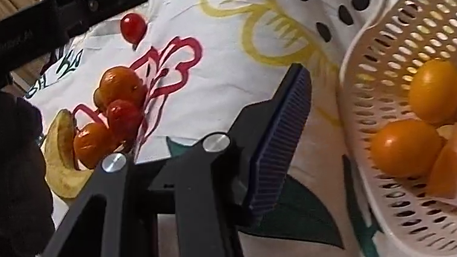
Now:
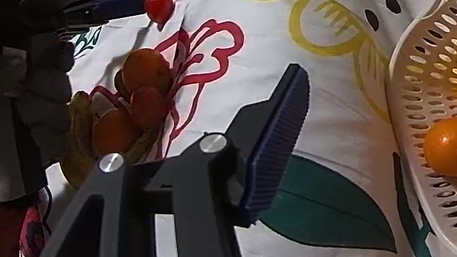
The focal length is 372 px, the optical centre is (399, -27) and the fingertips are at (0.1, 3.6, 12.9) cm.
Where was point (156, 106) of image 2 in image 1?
[132, 118]
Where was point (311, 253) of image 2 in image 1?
[254, 243]
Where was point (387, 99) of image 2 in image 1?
[338, 105]
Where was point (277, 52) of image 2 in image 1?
[231, 63]
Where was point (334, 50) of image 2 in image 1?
[283, 60]
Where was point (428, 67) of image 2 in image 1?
[379, 75]
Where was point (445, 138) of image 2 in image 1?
[389, 140]
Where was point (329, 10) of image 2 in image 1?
[280, 23]
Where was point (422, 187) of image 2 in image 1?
[371, 187]
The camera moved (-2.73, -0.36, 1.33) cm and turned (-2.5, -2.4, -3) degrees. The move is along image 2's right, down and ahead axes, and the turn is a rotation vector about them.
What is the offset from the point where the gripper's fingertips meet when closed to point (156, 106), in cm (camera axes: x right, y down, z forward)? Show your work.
Same point in image 1: (132, 118)
Lens distortion: too large to triangulate
Depth ≈ 19.8 cm
Right of the camera ≈ -16.3 cm
Down from the camera ≈ 8.9 cm
Offset = (right, down, depth) − fingertips = (-16.3, 8.9, 19.8) − (0.1, 3.6, 12.9) = (-16.4, 5.3, 6.9) cm
Is that point where the fingertips would close? no
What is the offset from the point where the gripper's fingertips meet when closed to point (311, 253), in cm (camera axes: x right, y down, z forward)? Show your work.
Same point in image 1: (254, 243)
Lens distortion: too large to triangulate
Depth ≈ 11.3 cm
Right of the camera ≈ -3.5 cm
Down from the camera ≈ 11.1 cm
Offset = (right, down, depth) − fingertips = (-3.5, 11.1, 11.3) − (0.1, 3.6, 12.9) = (-3.6, 7.5, -1.6) cm
Is that point where the fingertips would close? no
